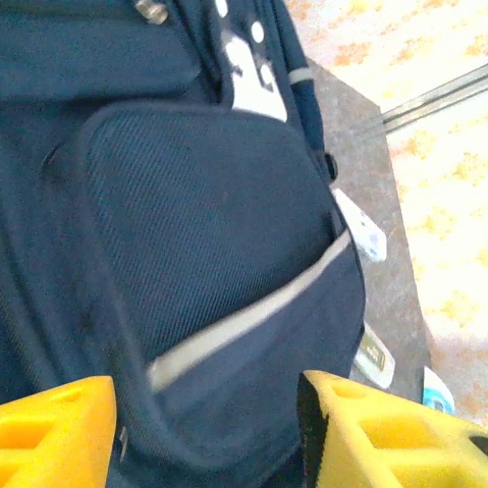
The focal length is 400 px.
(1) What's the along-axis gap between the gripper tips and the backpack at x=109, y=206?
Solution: 86 mm
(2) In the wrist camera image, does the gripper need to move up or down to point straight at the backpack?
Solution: Up
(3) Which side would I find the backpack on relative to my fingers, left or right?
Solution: Left
